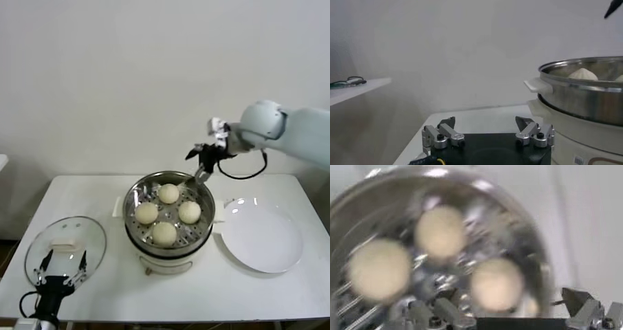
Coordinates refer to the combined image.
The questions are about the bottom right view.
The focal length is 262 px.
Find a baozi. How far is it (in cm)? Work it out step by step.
Pixel: (380, 270)
Endpoints: (366, 245), (394, 295)
Apparent size = √((394 - 366)² + (295 - 245)²) = 57 px
True size ≈ 7.3 cm
Distance from the camera = focal length × true size / apparent size = 262 × 7.3 / 57 = 33.6 cm
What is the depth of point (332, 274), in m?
0.334
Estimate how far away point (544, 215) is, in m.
0.674
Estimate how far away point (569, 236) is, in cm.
66.0
